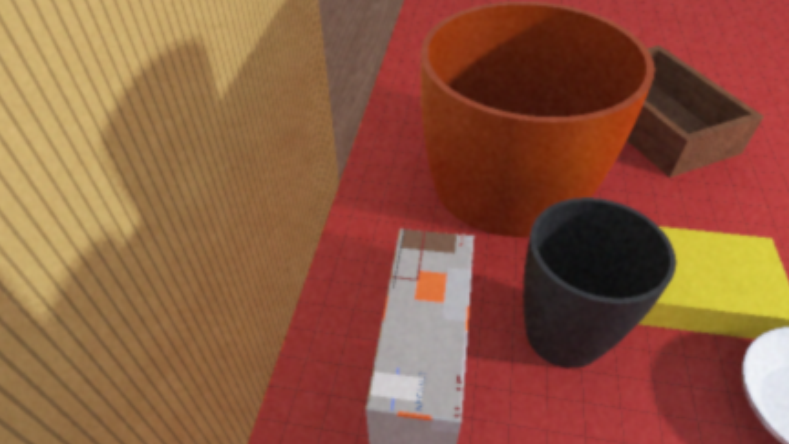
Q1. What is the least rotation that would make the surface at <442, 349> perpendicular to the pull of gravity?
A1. Approximately 0 degrees.

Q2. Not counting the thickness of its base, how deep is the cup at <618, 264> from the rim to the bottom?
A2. Approximately 88 mm.

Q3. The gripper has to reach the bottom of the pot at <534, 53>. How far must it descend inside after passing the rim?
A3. Approximately 115 mm.

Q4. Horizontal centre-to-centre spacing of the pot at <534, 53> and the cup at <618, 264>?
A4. Approximately 155 mm.

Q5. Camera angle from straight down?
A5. Approximately 44 degrees.

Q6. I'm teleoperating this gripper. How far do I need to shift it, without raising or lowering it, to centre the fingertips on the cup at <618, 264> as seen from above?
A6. Approximately 187 mm.

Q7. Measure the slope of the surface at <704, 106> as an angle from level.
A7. Approximately 89 degrees.

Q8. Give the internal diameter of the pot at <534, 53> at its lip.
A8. Approximately 148 mm.

